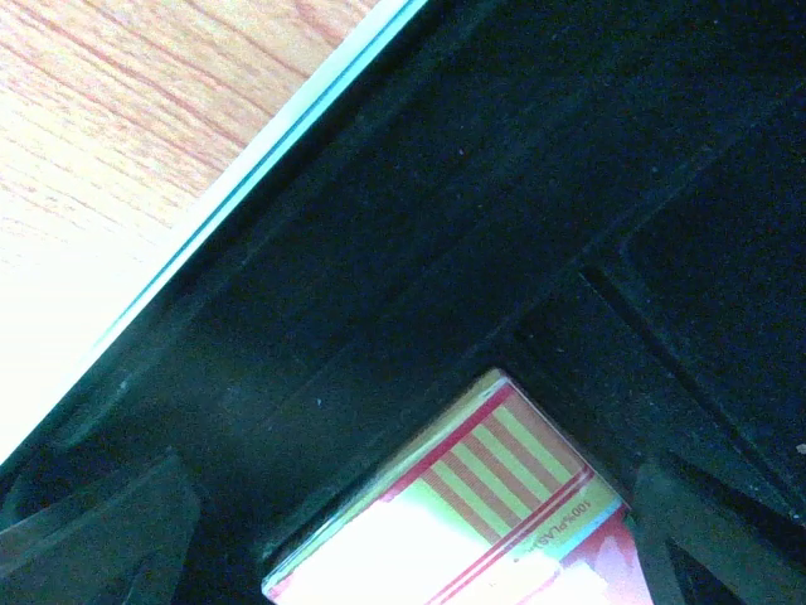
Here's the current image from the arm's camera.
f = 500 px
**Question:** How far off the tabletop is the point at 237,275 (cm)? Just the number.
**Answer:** 0.0

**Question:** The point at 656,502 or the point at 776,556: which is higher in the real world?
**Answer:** point at 776,556

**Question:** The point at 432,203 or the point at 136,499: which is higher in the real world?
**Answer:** point at 136,499

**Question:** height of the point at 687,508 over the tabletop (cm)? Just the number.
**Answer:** 4.0

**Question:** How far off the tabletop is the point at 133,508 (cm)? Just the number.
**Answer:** 4.2

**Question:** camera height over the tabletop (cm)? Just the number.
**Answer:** 10.8

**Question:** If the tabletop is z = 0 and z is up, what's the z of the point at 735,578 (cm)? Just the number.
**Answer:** 4.8

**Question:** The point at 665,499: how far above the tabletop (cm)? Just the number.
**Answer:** 3.5

